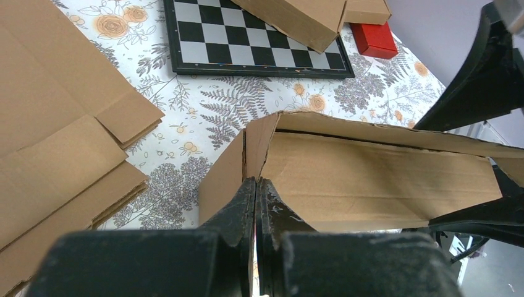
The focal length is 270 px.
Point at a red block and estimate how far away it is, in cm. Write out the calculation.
Pixel: (374, 37)
Opposite edges: (373, 24), (374, 57)
Size in pixels = √((374 - 373)² + (57 - 24)²) = 33 px
Real size ≈ 6.8 cm
Depth = focal length × real size / size in pixels = 270 × 6.8 / 33 = 55.6 cm
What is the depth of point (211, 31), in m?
0.394
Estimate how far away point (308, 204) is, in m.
0.182
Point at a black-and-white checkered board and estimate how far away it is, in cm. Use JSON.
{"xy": [224, 43], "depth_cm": 39.6}
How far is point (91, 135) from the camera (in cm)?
26.5
